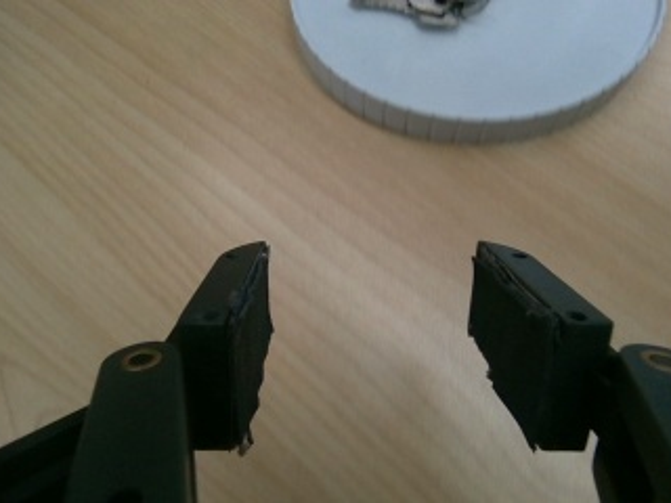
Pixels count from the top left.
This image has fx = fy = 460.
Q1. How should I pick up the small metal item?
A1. Grip it gently by its edges and lift it straight up, as it looks small and may slip.

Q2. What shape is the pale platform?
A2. Round, like a disc

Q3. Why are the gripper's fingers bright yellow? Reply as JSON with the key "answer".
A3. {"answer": "The gripper's fingers aren't yellow; they are black."}

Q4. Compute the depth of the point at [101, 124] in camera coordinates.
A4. 8.3 inches

